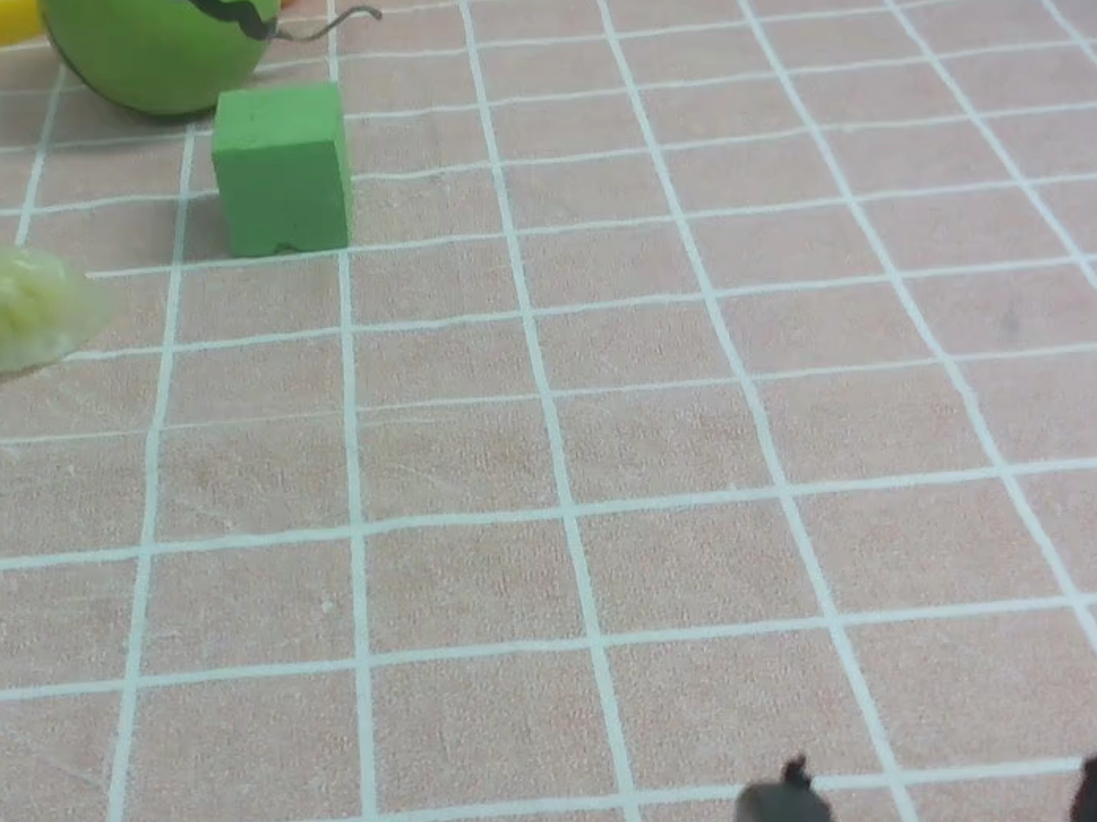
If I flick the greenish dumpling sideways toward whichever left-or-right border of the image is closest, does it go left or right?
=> left
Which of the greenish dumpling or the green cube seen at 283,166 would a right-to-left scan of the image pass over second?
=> the greenish dumpling
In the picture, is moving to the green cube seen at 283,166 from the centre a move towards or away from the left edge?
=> towards
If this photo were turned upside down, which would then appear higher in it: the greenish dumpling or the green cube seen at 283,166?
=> the greenish dumpling
